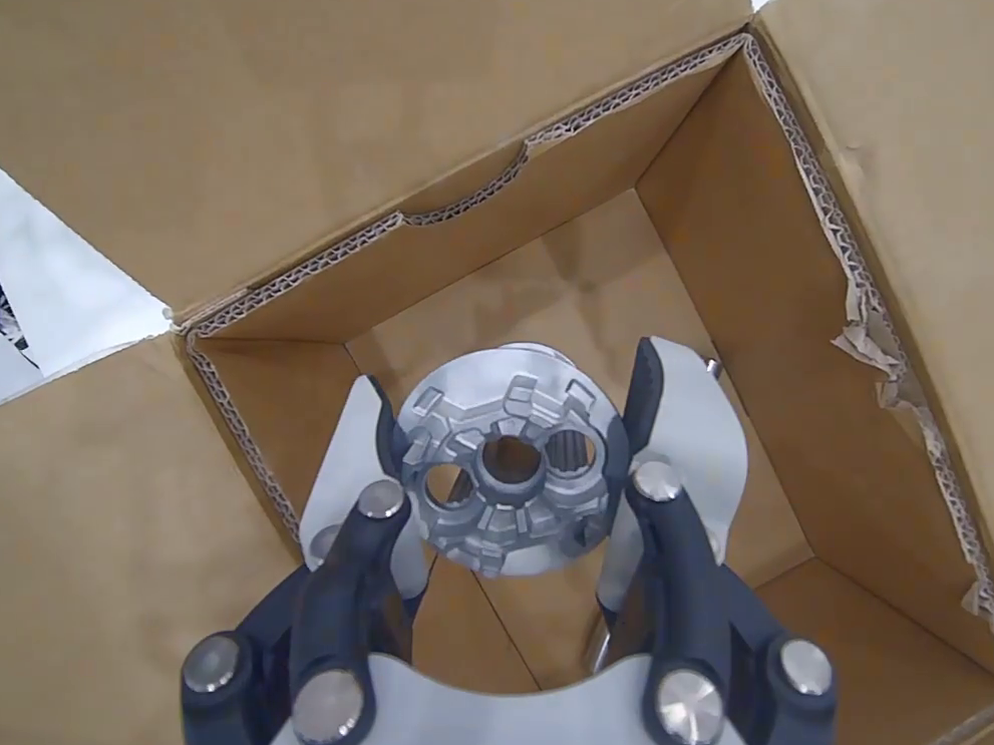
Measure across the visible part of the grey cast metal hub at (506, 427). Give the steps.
Actual size ≈ 5.2 cm
Opposite edges: (487, 350), (542, 572)
Apparent size = sqrt((542 - 487)^2 + (572 - 350)^2) = 229 px
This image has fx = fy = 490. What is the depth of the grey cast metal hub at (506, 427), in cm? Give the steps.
Depth = focal length * actual size / apparent size = 490 * 5.2 / 229 = 11.1 cm
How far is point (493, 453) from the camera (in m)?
0.108
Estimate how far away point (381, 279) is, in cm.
22.5
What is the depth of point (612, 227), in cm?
32.0
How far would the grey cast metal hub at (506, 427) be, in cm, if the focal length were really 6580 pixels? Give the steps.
Depth = focal length * actual size / apparent size = 6580 * 5.2 / 229 = 149.4 cm
